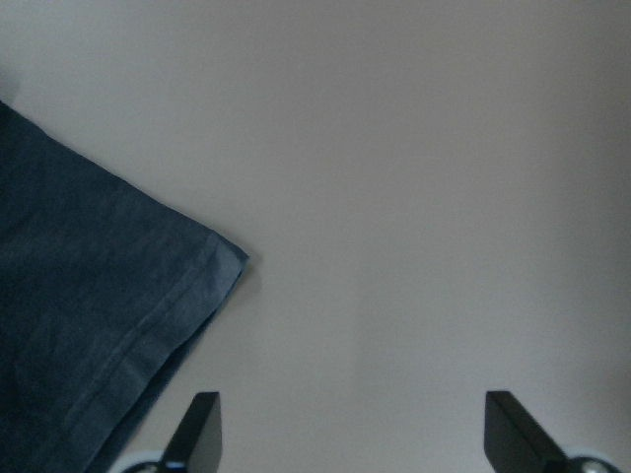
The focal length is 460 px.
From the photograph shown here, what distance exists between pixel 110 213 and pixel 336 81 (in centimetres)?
15.9

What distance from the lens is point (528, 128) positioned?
286 mm

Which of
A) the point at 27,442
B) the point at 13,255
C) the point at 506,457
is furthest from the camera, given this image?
the point at 13,255

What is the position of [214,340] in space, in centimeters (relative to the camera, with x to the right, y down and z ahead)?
(-5.3, 5.5, 23.8)

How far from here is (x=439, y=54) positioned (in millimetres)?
297

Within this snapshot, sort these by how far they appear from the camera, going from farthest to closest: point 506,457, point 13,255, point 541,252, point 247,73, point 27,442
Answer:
point 247,73
point 541,252
point 13,255
point 27,442
point 506,457

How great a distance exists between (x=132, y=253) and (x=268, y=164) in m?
0.093

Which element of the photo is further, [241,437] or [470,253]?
[470,253]

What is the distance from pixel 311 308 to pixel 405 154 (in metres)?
0.113

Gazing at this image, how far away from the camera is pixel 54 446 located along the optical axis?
8.34 inches

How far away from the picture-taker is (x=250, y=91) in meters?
0.292

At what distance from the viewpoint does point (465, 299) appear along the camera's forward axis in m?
0.259

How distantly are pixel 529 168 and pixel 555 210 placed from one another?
30 millimetres

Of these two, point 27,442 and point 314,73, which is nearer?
point 27,442

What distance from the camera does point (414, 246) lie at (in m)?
0.266

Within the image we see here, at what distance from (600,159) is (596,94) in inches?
1.75

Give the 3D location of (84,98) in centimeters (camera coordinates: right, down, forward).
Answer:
(-14.5, -8.5, 28.4)

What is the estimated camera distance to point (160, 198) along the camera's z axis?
26.2 cm

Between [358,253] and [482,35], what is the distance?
0.169 metres

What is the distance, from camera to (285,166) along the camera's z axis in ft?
0.908

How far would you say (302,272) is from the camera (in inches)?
10.07

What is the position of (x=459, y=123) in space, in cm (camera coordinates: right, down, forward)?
(9.0, -7.0, 28.7)

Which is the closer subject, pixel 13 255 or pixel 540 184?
pixel 13 255
